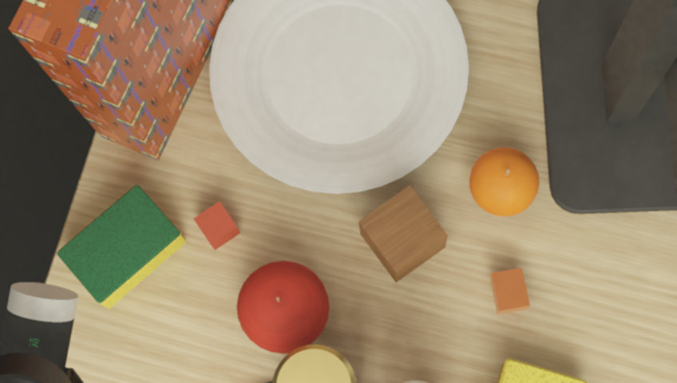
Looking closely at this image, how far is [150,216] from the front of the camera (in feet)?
3.433

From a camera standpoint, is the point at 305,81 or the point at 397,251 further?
the point at 305,81

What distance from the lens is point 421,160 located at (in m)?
1.065

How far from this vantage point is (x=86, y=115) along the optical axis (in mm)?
1031

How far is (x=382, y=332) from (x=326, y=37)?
282 mm

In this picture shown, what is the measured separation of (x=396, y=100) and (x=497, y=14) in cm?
12.8

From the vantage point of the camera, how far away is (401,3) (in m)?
1.112

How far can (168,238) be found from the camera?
104.1 cm

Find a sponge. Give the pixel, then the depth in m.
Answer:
[121, 247], 1.041 m

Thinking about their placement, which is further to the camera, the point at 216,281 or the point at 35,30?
the point at 216,281

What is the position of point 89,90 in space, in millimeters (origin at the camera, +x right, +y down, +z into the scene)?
(-195, -79, 927)

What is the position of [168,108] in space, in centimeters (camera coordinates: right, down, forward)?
(-15.2, -7.4, 106.5)

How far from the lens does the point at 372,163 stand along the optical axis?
1.075m

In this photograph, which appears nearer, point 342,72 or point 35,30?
point 35,30

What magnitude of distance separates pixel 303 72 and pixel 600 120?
276 mm

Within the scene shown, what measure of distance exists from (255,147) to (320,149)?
59 millimetres

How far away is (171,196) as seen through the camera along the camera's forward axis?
1089 millimetres

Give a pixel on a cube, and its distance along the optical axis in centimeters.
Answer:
[402, 234], 101.5 centimeters

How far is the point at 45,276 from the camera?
1904 millimetres
